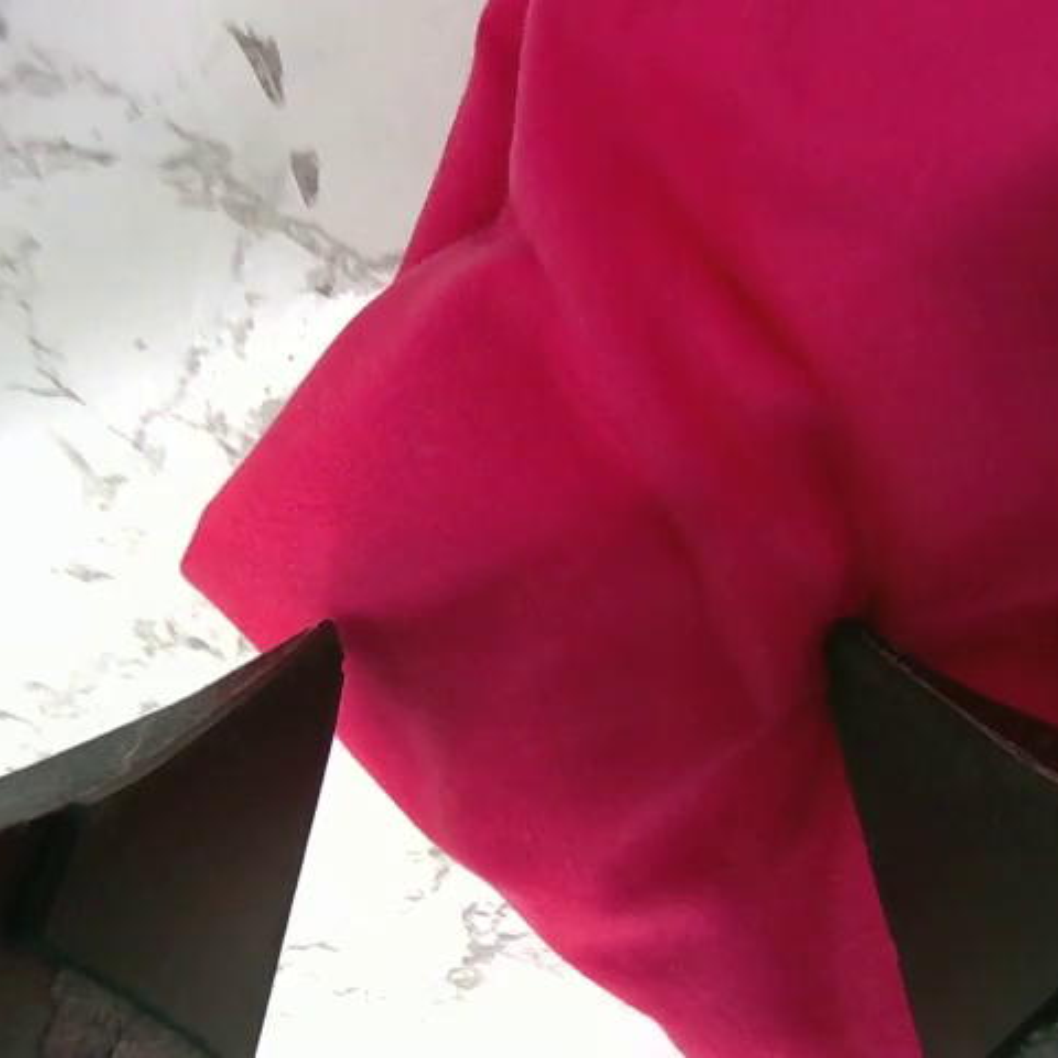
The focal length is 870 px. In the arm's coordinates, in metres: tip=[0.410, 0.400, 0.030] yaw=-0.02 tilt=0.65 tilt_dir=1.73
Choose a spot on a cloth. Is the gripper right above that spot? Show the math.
Cloth: pixel (801, 314)
Spot straight below the gripper: (582, 651)
Error right in the image ≈ 0.033 m
Error up in the image ≈ 0.057 m
Image right, in the arm's axes = (cos(yaw), sin(yaw)) = (cos(-0.02), sin(-0.02)) = (1.000, -0.020)
Image up, in the arm's axes = (-sin(yaw), cos(yaw)) = (0.020, 1.000)
Move = error right × image right + error up × image up = 0.033 × (1.000, -0.020) + 0.057 × (0.020, 1.000) = (0.034, 0.056) m
Target = tip + move = (0.410, 0.400) + (0.034, 0.056) = (0.444, 0.456) m
Distance to move = √(0.034² + 0.056²) = 0.066 m
Lined up (within 0.02 m)? 0.066 ≥ 0.02, so no
